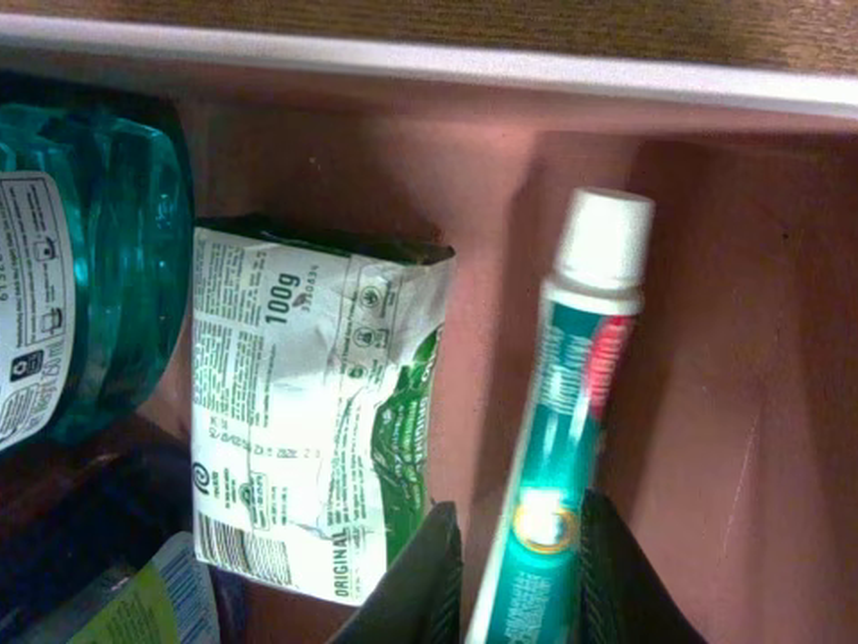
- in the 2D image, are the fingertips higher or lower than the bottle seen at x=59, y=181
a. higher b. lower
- b
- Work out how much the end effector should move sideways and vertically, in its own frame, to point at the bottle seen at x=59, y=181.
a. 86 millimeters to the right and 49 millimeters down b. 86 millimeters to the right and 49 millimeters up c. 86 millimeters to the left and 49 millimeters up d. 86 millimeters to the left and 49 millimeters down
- c
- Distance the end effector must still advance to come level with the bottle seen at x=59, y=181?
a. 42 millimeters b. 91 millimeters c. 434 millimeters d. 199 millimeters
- a
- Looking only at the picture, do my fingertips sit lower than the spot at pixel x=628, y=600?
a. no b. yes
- a
